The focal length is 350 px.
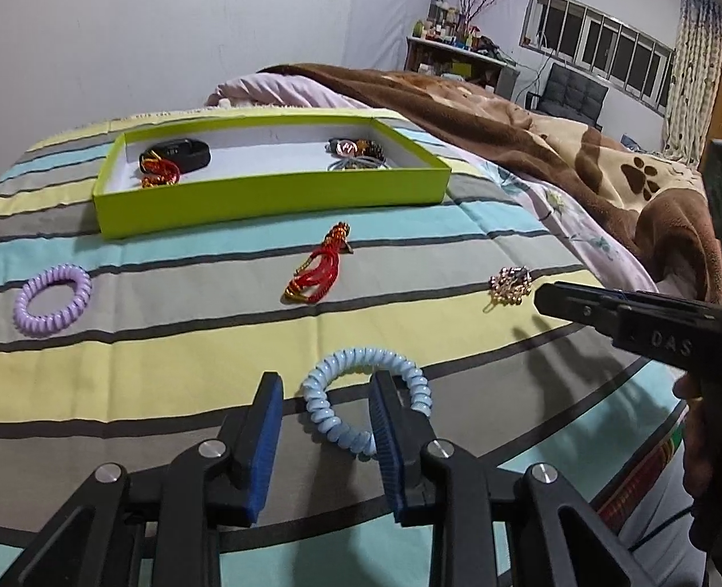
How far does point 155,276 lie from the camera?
0.575ft

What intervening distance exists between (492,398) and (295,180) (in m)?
0.179

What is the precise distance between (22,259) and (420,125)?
69.6 centimetres

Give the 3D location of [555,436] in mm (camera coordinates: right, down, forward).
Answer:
(99, 70, 146)

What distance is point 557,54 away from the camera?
5.883ft

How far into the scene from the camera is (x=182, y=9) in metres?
0.863

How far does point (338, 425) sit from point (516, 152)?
2.301 ft

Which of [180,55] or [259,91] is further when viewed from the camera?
[180,55]

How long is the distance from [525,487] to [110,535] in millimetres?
88

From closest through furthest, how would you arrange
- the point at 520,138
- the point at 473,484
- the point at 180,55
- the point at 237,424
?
1. the point at 473,484
2. the point at 237,424
3. the point at 520,138
4. the point at 180,55

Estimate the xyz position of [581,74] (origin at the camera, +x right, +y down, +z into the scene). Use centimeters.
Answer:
(152.8, -143.3, 167.4)

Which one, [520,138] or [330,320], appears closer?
[330,320]

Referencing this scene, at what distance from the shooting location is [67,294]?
149 mm

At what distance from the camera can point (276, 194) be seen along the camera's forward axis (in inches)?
8.91

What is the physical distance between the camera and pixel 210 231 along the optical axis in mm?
214

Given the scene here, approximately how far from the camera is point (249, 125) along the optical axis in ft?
1.047

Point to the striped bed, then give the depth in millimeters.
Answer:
(157, 333), 149 millimeters

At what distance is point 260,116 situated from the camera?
320 millimetres

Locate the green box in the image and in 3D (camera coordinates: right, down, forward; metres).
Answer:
(272,194), at (-0.058, -0.066, 0.225)
